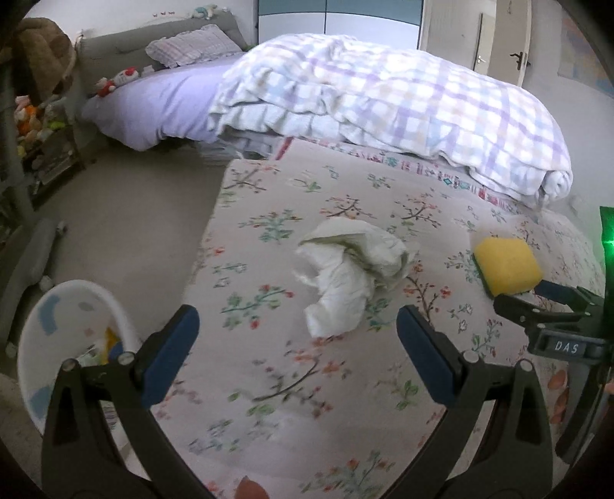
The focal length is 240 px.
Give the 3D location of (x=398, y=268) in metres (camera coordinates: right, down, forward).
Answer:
(0.070, 0.019, 0.154)

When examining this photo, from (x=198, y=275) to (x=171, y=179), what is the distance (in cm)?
79.7

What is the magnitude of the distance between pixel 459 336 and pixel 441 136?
24.7 centimetres

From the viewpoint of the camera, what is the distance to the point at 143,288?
500 mm

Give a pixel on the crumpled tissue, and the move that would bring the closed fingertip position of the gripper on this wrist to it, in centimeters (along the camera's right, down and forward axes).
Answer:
(345, 276), offset (3.1, -1.2, 1.8)

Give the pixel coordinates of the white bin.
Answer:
[77,338]

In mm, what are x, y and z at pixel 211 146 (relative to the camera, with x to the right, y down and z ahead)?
(-322, -353, 787)

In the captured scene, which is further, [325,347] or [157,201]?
[157,201]

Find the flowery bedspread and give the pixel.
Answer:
(269, 384)

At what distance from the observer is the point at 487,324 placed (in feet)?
0.492

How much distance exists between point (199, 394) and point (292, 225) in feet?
0.529

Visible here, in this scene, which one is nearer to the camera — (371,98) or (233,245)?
(233,245)

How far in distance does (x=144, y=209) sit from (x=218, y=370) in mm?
767

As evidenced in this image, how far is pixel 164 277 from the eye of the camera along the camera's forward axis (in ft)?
1.731

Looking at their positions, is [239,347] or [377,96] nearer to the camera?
[239,347]

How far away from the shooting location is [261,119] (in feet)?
1.175

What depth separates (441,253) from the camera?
0.202 metres

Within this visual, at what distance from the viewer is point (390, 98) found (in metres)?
0.273

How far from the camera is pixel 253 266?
186 mm

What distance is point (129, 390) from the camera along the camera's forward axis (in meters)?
0.045
